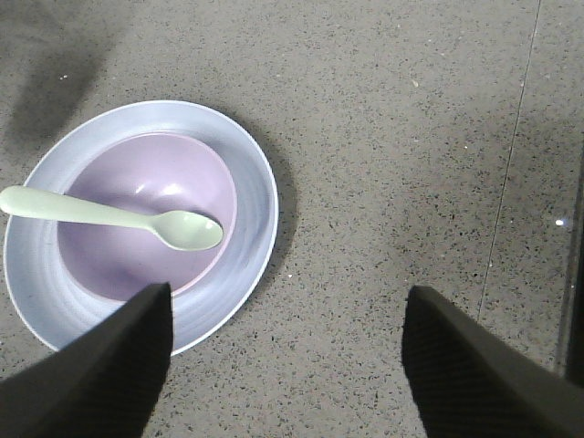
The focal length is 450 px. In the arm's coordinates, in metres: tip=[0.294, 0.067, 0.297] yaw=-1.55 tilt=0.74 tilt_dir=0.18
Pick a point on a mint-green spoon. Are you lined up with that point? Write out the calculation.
Mint-green spoon: pixel (185, 230)
Going straight down, the gripper lands at: (330, 354)
Error right in the picture ≈ -0.113 m
Error up in the picture ≈ 0.092 m
Picture right, in the arm's axes = (cos(yaw), sin(yaw)) = (cos(-1.55), sin(-1.55)) = (0.021, -1.000)
Picture up, in the arm's axes = (-sin(yaw), cos(yaw)) = (1.000, 0.021)
Move = error right * picture right + error up * picture up = -0.113 * (0.021, -1.000) + 0.092 * (1.000, 0.021) = (0.090, 0.115) m
Goal = tip + move = (0.294, 0.067) + (0.090, 0.115) = (0.384, 0.182) m
Length of the move = sqrt(0.090^2 + 0.115^2) = 0.146 m
Lined up (within 0.02 m)? 0.146 >= 0.02, so no
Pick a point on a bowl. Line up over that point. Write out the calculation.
Bowl: pixel (53, 305)
Going straight down, the gripper lands at: (330, 354)
Error right in the picture ≈ -0.214 m
Error up in the picture ≈ 0.034 m
Picture right, in the arm's axes = (cos(yaw), sin(yaw)) = (cos(-1.55), sin(-1.55)) = (0.021, -1.000)
Picture up, in the arm's axes = (-sin(yaw), cos(yaw)) = (1.000, 0.021)
Move = error right * picture right + error up * picture up = -0.214 * (0.021, -1.000) + 0.034 * (1.000, 0.021) = (0.030, 0.215) m
Goal = tip + move = (0.294, 0.067) + (0.030, 0.215) = (0.324, 0.282) m
Length of the move = sqrt(0.030^2 + 0.215^2) = 0.217 m
Lined up before moving (within 0.02 m)? 0.217 >= 0.02, so no
